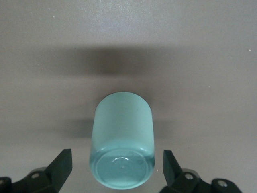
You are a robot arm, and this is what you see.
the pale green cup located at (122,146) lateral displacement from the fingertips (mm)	right by 5
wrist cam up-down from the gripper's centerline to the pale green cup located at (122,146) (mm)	up by 26
